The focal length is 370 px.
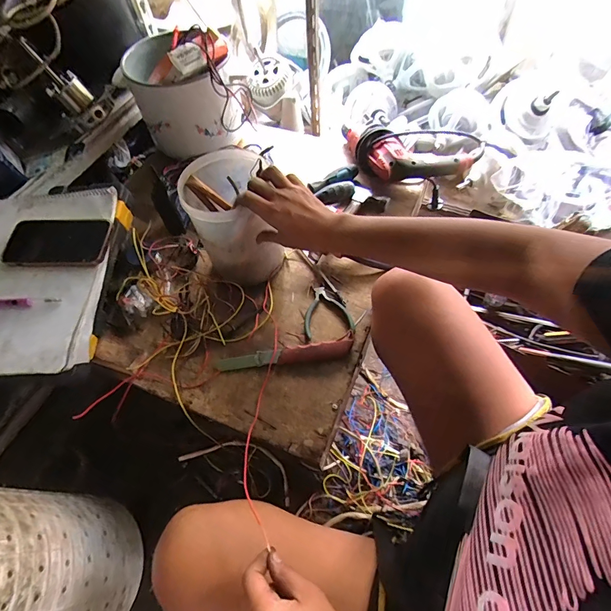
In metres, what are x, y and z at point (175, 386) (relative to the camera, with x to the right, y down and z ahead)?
(-0.195, 0.122, 0.550)

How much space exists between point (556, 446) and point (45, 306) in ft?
2.027

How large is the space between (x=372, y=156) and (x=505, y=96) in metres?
0.456

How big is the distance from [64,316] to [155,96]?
0.440 m

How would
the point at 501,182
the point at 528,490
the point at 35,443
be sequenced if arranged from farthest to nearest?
the point at 501,182, the point at 35,443, the point at 528,490

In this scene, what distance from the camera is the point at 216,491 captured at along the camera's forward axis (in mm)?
759

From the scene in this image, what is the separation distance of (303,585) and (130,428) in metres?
0.600

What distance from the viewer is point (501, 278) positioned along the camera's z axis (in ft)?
1.321

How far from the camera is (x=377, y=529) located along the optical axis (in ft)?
2.290

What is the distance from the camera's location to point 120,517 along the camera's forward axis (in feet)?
2.219

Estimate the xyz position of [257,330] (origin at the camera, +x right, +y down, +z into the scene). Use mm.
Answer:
(-77, 40, 593)

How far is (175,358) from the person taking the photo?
1.854 feet

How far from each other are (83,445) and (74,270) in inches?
16.31

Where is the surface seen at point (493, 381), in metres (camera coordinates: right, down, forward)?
(0.268, 0.109, 0.526)

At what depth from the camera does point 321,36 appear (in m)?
0.973

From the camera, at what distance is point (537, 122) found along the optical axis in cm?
82.3

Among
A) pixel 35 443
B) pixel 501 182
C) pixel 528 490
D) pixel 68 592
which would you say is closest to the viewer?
pixel 528 490

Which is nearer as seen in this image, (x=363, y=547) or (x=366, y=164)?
(x=363, y=547)

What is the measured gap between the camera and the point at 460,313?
0.502 m

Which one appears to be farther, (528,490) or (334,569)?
(334,569)

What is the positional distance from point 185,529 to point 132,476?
0.438 meters

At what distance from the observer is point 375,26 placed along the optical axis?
98.0 cm

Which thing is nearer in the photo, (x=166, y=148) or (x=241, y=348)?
(x=241, y=348)
